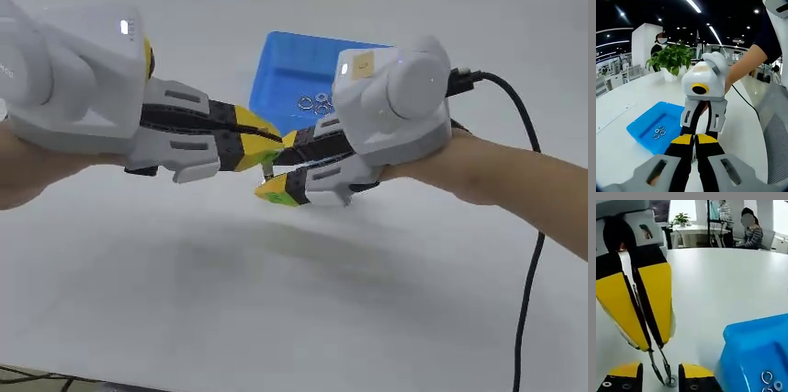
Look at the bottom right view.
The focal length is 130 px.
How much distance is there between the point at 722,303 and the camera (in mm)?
261

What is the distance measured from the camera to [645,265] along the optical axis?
7.8cm

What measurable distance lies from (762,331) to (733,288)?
0.173 m

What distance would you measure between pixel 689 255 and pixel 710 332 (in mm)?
426

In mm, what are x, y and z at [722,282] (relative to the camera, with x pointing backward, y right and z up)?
(-338, 78, 35)

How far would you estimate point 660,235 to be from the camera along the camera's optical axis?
9.9 cm

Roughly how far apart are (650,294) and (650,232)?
0.061m

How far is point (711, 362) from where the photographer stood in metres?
0.153

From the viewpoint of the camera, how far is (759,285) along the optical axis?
1.100ft

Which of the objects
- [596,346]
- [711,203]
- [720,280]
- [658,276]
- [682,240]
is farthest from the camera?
[682,240]

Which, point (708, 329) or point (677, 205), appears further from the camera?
point (677, 205)

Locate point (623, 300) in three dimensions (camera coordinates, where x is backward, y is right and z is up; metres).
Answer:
(-0.062, -0.035, -0.002)

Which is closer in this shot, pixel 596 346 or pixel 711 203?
pixel 596 346

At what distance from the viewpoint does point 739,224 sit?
3.639 metres

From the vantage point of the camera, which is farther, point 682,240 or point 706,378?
point 682,240

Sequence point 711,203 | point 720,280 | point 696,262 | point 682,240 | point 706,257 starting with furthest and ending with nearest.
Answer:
point 682,240 → point 711,203 → point 706,257 → point 696,262 → point 720,280

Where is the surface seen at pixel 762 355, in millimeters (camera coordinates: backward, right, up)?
(-155, 104, -79)

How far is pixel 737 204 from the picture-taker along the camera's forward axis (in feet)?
11.589

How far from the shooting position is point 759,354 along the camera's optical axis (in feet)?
0.515

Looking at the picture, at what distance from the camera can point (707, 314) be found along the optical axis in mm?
234

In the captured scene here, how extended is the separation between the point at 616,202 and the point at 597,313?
22.4 cm

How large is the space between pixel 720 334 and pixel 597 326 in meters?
0.210

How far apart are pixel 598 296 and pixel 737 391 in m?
0.138
